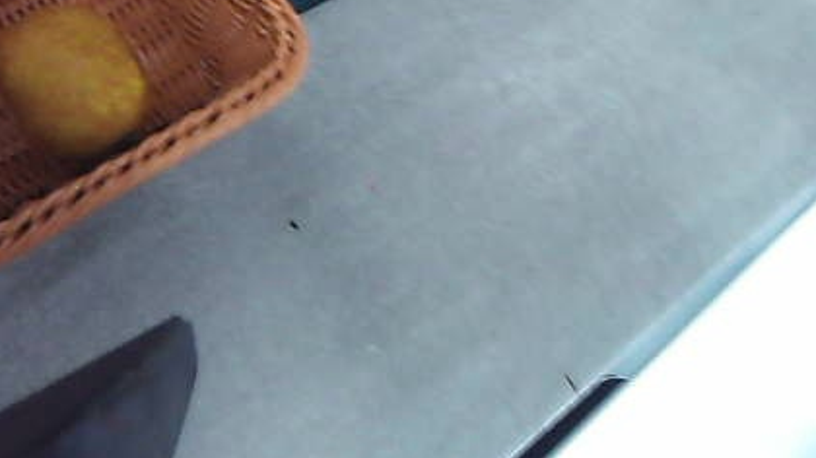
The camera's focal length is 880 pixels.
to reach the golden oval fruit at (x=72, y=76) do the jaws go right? Nope
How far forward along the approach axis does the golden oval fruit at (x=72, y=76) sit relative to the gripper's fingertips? Approx. 25.1 centimeters
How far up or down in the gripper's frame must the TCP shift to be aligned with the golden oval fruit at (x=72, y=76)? Down 4.0 centimeters
